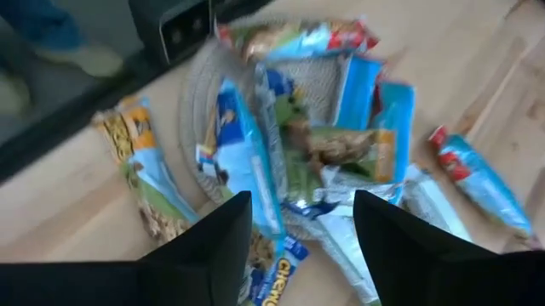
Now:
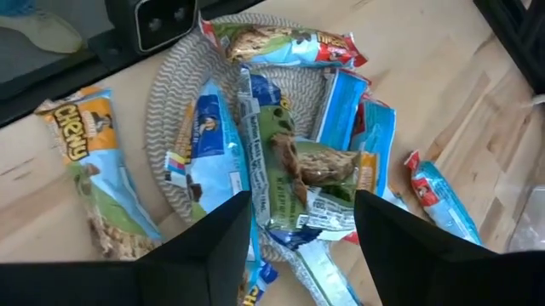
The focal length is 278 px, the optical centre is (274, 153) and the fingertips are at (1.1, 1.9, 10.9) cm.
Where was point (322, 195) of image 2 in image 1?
[341, 172]
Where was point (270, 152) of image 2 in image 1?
[285, 136]
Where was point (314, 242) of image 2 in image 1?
[339, 219]
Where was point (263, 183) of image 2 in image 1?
[281, 163]
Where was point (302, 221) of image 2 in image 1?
[319, 195]
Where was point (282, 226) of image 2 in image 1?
[300, 200]
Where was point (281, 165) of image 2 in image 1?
[296, 146]
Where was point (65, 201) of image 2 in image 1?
[120, 195]
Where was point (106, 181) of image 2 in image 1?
[150, 174]
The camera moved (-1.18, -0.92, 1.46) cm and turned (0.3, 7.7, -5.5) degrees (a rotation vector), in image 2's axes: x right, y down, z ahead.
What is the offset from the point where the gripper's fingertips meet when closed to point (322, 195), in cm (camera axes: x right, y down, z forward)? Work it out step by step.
Same point in image 1: (341, 172)
Lens distortion: small
Without the rotation = (341, 172) rotated by (-0.3, -7.7, 5.5) degrees = (300, 177)
Disparity in x = 300 - 322 = -22 px
Pixels from centre = 300 - 274 = 26 px
Depth = (focal length * move right - pixels from centre * move ahead) / disparity = (278 * (-1.18) - 26 * 1.46) / (-22) = (-328.04 - 37.96) / (-22) = -366 / (-22) = 16.6 cm
Right of the camera = (x - centre x) * depth / focal length = (322 - 274) * 16.6 / 278 = 2.9 cm
Down from the camera = (y - centre y) * depth / focal length = (195 - 153) * 16.6 / 278 = 2.5 cm
From the fingertips = (right, down, depth) - fingertips = (2.9, 2.5, 16.6) - (1.1, 1.9, 10.9) = (1.8, 0.6, 5.7) cm
Between the fingers? no
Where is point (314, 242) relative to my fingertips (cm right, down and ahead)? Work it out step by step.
Same point in image 1: (339, 219)
Lens distortion: small
Without the rotation = (339, 219) rotated by (-0.3, -7.7, 5.5) degrees = (294, 223)
Disparity in x = 294 - 314 = -20 px
Pixels from centre = 294 - 274 = 20 px
Depth = (focal length * move right - pixels from centre * move ahead) / disparity = (278 * (-1.18) - 20 * 1.46) / (-20) = (-328.04 - 29.2) / (-20) = -357.24 / (-20) = 17.9 cm
Right of the camera = (x - centre x) * depth / focal length = (314 - 274) * 17.9 / 278 = 2.6 cm
Down from the camera = (y - centre y) * depth / focal length = (242 - 153) * 17.9 / 278 = 5.7 cm
From the fingertips = (right, down, depth) - fingertips = (2.6, 5.7, 17.9) - (1.1, 1.9, 10.9) = (1.5, 3.8, 7.0) cm
Between the fingers? no
